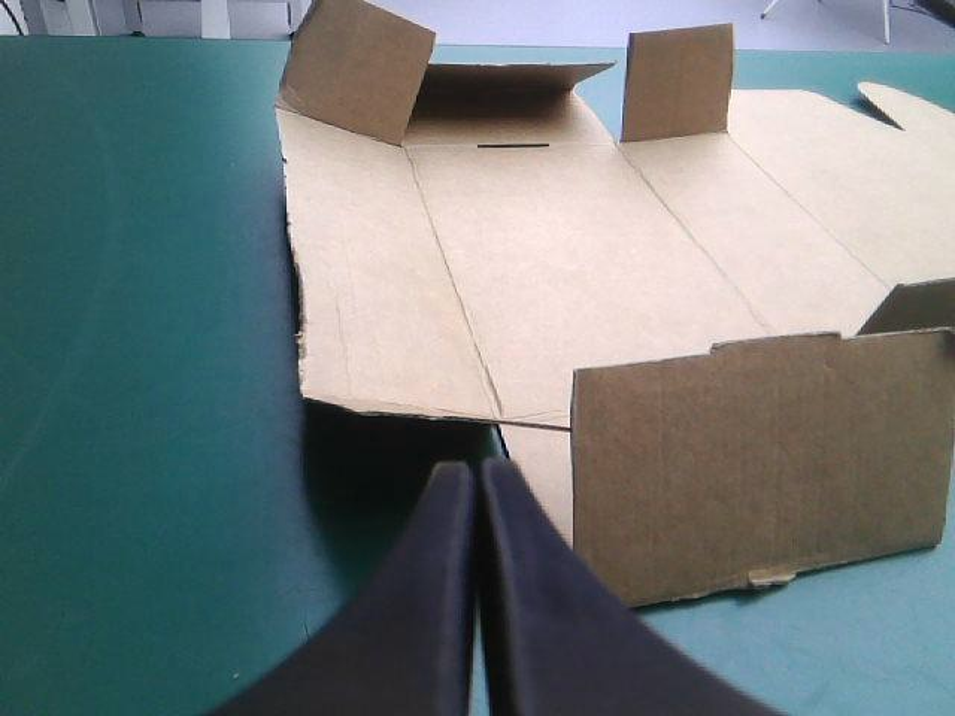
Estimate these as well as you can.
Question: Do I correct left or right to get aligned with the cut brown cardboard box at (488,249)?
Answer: Right.

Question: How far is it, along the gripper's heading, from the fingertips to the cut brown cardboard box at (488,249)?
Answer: 14.1in.

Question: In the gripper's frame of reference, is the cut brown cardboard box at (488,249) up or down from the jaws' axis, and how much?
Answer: Down: 2.1in.

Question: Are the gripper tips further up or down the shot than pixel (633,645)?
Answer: Up.

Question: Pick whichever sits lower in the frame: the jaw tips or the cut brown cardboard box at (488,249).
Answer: The jaw tips.

